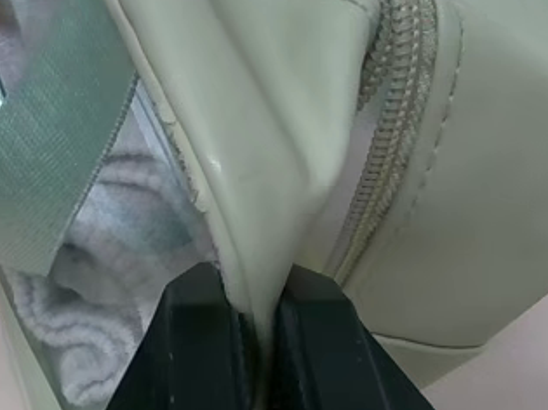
**camera distance: the spot at pixel 272,145 less than the spot at pixel 65,79? Reply YES or NO.**
YES

**At what distance from the camera does the spot at pixel 338,216 appear (mm)?**
about 101 mm

**Could you work out the distance between the spot at pixel 301,63 and the spot at pixel 65,79 (mm)?**
about 39 mm

**Which is closer to where the photo was taken from, the spot at pixel 171,256 or the spot at pixel 467,101?**
the spot at pixel 467,101

**camera to the spot at pixel 510,178 distance pls
Report lengths in mm.**
about 111 mm

